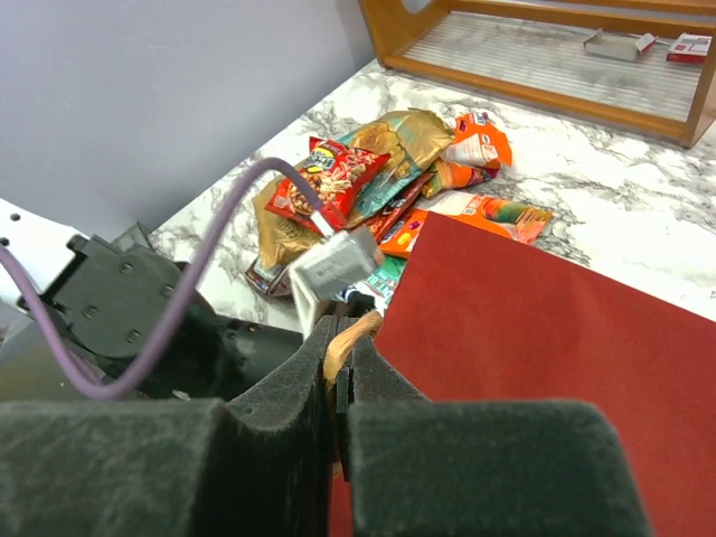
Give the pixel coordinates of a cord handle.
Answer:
(354,330)

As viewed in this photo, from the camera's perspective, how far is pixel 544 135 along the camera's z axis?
0.564 meters

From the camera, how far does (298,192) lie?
1.732 ft

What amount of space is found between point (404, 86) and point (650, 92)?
13.81 inches

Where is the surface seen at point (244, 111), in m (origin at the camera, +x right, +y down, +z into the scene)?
(-0.199, -0.275, 0.756)

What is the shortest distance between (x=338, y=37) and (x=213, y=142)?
0.950 ft

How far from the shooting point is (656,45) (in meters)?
0.575

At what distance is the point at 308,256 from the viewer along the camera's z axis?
0.802 feet

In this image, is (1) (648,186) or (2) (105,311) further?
(1) (648,186)

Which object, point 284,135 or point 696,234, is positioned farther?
point 284,135

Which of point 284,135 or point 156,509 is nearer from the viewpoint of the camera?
point 156,509

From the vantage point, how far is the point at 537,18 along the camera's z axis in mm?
657

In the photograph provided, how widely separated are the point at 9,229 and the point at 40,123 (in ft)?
1.447

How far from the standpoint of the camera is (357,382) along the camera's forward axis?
88 millimetres

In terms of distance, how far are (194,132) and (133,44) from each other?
6.03 inches

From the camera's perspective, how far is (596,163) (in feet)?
1.682

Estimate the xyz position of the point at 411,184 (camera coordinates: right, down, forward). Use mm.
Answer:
(60, -101, 515)

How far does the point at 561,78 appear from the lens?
60.9cm
